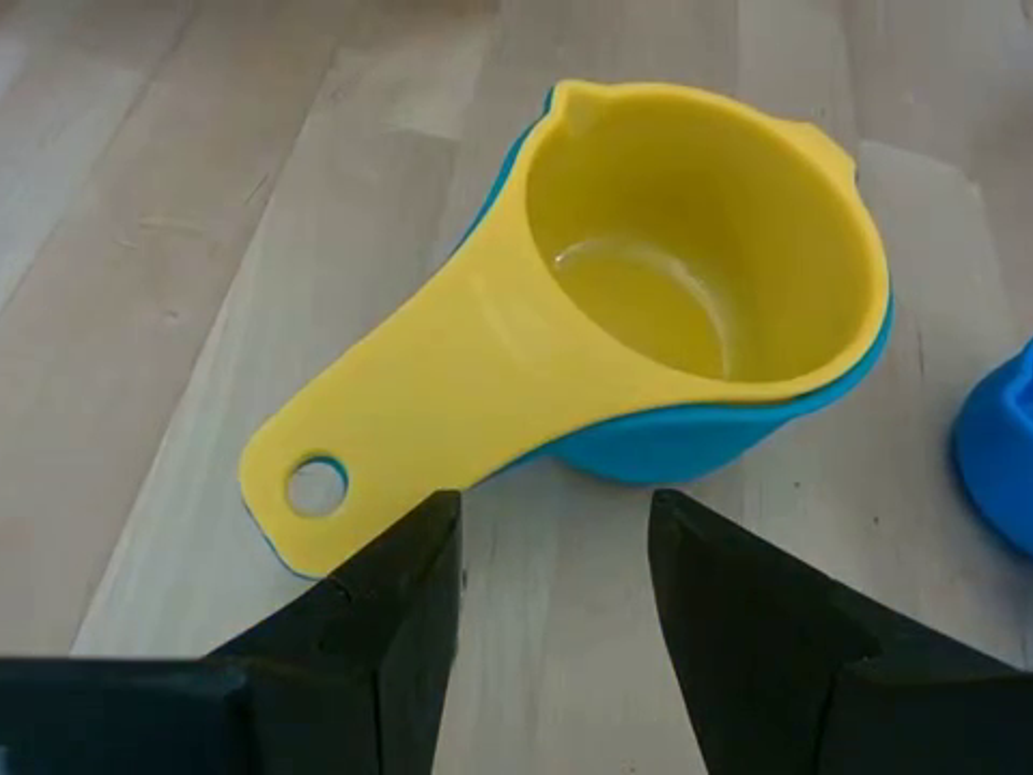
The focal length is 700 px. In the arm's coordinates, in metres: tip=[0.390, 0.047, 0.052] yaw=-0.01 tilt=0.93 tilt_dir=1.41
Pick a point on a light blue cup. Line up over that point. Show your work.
Light blue cup: at (698, 440)
Going straight down, the gripper lands at: (488, 610)
Gap right in the image ≈ 0.034 m
Gap up in the image ≈ 0.022 m
Image right, in the arm's axes = (cos(yaw), sin(yaw)) = (cos(-0.01), sin(-0.01)) = (1.000, -0.010)
Image up, in the arm's axes = (-sin(yaw), cos(yaw)) = (0.010, 1.000)
Move = gap right · image right + gap up · image up = 0.034 · (1.000, -0.010) + 0.022 · (0.010, 1.000) = (0.034, 0.022) m
Target = tip + move = (0.390, 0.047) + (0.034, 0.022) = (0.424, 0.069) m
Length of the move = √(0.034² + 0.022²) = 0.040 m
Lined up before the move (within 0.02 m)? 0.040 ≥ 0.02, so no
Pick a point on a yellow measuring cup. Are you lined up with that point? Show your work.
Yellow measuring cup: at (698, 280)
Going straight down, the gripper lands at: (488, 610)
Gap right in the image ≈ 0.053 m
Gap up in the image ≈ 0.084 m
Image right, in the arm's axes = (cos(yaw), sin(yaw)) = (cos(-0.01), sin(-0.01)) = (1.000, -0.010)
Image up, in the arm's axes = (-sin(yaw), cos(yaw)) = (0.010, 1.000)
Move = gap right · image right + gap up · image up = 0.053 · (1.000, -0.010) + 0.084 · (0.010, 1.000) = (0.054, 0.083) m
Target = tip + move = (0.390, 0.047) + (0.054, 0.083) = (0.444, 0.130) m
Length of the move = √(0.054² + 0.083²) = 0.099 m
Lined up (within 0.02 m)? 0.099 ≥ 0.02, so no
